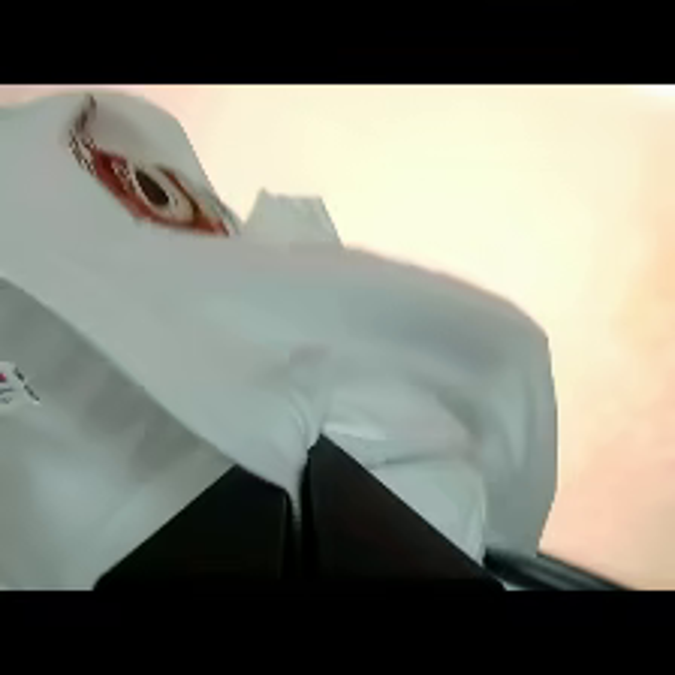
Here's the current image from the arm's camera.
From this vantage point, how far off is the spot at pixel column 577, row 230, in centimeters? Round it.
46 centimeters.
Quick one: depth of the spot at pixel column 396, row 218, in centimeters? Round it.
49 centimeters.
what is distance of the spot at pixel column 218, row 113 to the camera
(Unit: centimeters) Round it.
50 centimeters.
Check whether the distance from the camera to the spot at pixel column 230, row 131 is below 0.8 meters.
Yes.
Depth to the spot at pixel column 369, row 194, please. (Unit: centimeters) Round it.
49 centimeters.
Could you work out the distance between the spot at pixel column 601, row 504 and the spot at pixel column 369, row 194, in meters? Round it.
0.27 meters.
